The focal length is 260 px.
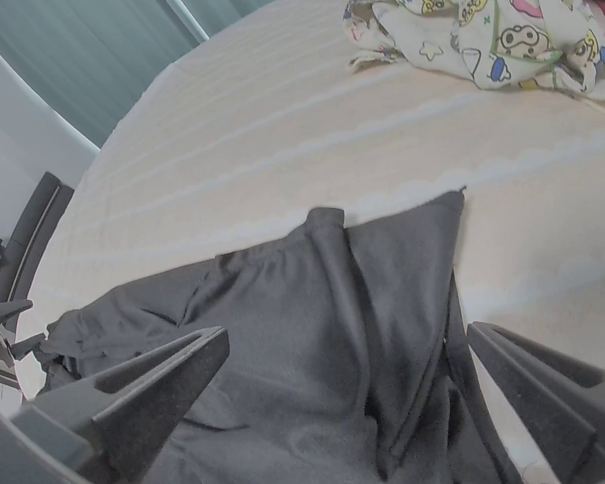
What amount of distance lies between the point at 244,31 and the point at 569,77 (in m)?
0.88

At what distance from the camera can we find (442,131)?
0.546 feet

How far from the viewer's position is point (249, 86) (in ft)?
1.26

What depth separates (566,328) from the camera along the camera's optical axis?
8.9cm

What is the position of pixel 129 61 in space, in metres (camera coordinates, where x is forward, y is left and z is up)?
(1.336, 1.203, 1.119)

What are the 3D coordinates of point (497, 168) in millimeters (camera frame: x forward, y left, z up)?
(135, -125, 44)

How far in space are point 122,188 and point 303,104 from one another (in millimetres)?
424

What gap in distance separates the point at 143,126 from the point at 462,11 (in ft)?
2.58

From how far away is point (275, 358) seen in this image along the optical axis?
145 millimetres

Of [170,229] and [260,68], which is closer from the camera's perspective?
[170,229]

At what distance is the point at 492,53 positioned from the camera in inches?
5.30

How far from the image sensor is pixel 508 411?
92mm

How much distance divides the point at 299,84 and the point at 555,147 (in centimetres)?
29.3

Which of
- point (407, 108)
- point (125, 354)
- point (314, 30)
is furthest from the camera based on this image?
point (314, 30)

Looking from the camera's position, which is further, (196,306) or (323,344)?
(196,306)

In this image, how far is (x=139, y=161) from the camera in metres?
0.50

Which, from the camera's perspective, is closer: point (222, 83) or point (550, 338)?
point (550, 338)

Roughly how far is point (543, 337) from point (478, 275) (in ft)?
0.16

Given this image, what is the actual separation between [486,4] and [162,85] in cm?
111.5

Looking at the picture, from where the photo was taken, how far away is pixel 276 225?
21.2 cm

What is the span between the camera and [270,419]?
132 millimetres

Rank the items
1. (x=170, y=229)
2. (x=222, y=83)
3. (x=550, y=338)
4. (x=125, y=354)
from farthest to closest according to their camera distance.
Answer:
1. (x=222, y=83)
2. (x=170, y=229)
3. (x=125, y=354)
4. (x=550, y=338)

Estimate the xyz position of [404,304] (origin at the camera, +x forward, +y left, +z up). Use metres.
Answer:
(0.128, -0.051, -0.033)
